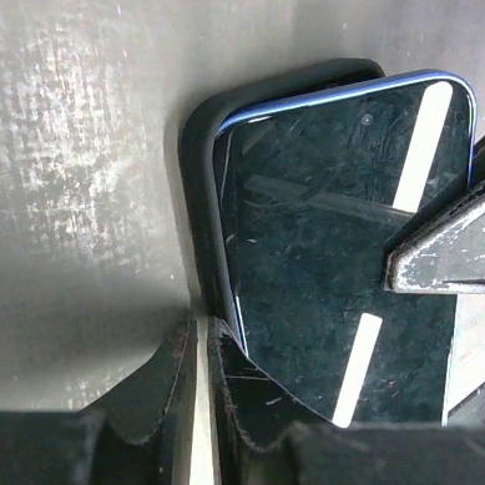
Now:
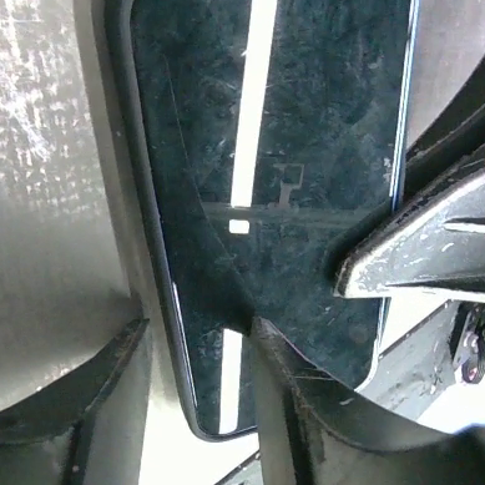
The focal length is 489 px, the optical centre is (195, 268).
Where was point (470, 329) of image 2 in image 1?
out of view
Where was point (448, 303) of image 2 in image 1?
[481, 388]
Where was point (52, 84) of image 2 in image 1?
[121, 245]
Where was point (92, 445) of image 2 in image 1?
on the gripper
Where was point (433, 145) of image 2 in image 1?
moved
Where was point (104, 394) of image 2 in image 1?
on the gripper
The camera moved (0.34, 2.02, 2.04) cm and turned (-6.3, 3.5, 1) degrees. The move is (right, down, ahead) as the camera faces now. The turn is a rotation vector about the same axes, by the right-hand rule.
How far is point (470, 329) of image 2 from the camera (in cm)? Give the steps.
Same point in image 1: out of view, so can't triangulate
Depth by eye ~ 39.0 cm
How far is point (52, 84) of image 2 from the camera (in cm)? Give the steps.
Same point in image 1: (121, 245)
Lens distortion: small
Corrected for the turn = (121, 245) rotated by (6.3, -3.5, -1) degrees = (88, 192)
Shift in y = 192 - 84 = 108 px
Pixels from centre = 192 - 268 = -76 px
Depth = (focal length * move down - pixels from centre * move ahead) / shift = (489 * 2.02 - (-76) * 2.04) / 108 = (987.78 - (-155.04)) / 108 = 1142.82 / 108 = 10.6 cm
